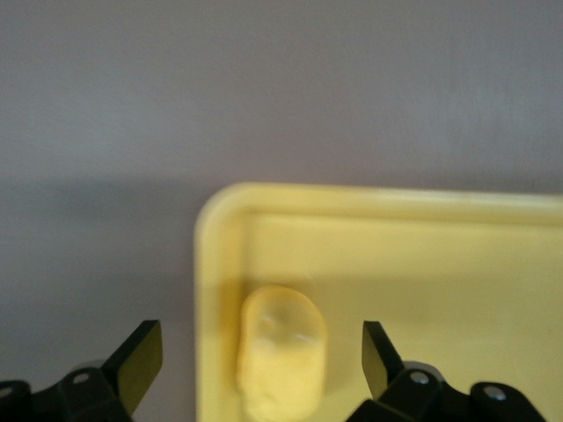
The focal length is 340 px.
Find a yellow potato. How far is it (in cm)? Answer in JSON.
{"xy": [281, 351], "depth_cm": 21.6}
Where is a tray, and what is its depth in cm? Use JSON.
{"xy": [439, 265], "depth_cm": 23.6}
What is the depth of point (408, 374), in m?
0.107
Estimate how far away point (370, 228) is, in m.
0.234
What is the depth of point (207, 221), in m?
0.228
